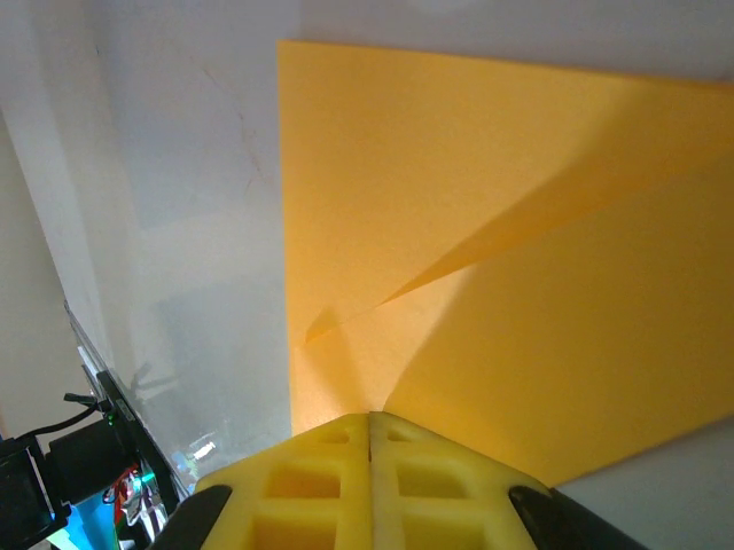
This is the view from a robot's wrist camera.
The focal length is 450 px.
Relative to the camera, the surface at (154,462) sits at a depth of 37.4 centimeters.
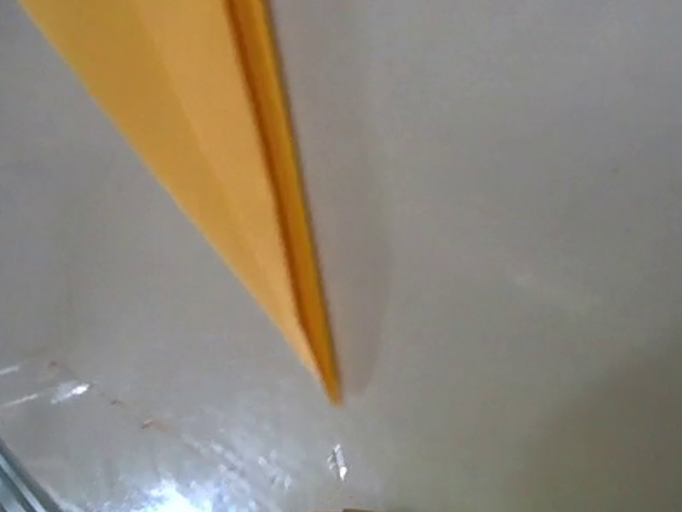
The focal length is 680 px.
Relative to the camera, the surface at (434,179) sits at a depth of 7.5 centimeters.
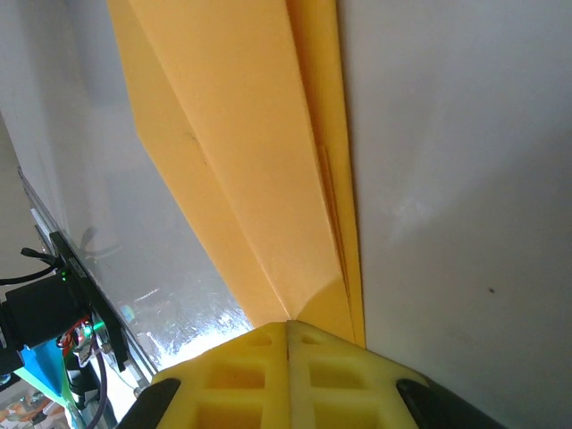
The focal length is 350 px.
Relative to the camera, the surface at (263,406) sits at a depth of 5.6 centimeters.
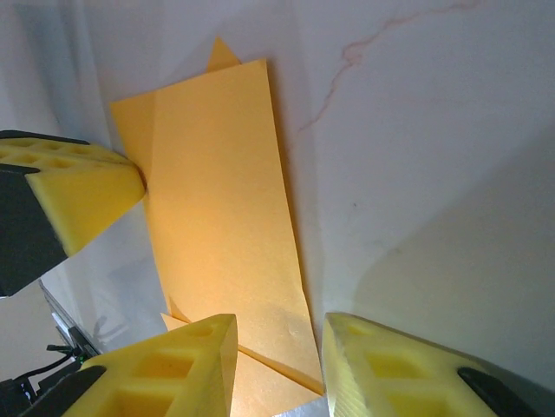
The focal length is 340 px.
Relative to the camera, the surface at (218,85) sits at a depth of 9.4 centimeters.
